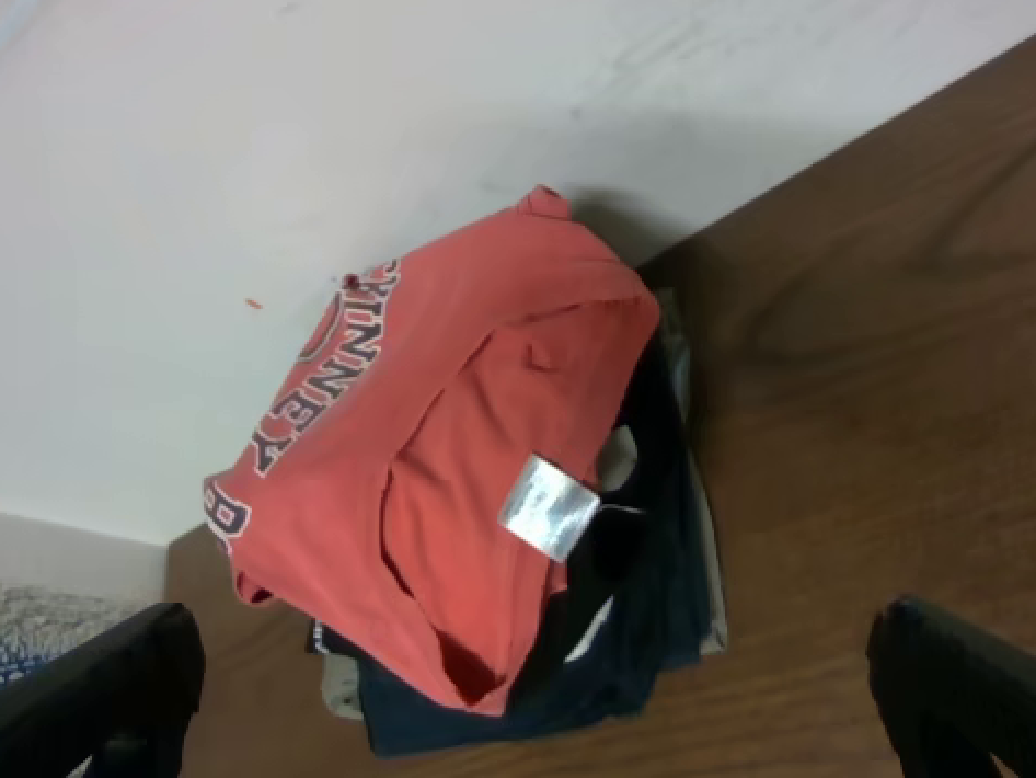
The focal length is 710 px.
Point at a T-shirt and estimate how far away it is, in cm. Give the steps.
Pixel: (461, 371)
Edge pixels: (338, 627), (565, 202)
Size in the image = sqrt((565 - 338)^2 + (627 - 202)^2) = 482 px
Real size ≈ 23.2 cm
Depth = focal length * real size / size in the image = 710 * 23.2 / 482 = 34.2 cm
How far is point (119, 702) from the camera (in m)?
0.077
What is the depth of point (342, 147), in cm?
38.9
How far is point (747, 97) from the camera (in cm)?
41.7
